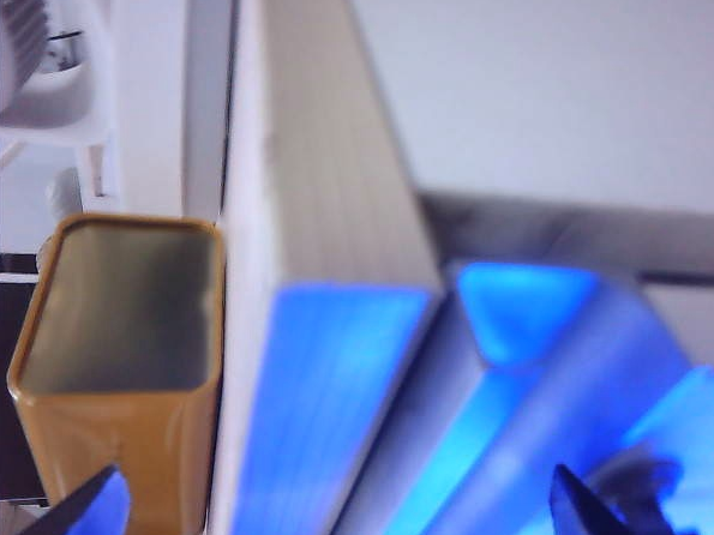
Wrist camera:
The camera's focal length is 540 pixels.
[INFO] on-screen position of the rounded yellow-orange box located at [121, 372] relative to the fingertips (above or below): Above.
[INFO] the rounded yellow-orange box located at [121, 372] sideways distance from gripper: 3in to the left.
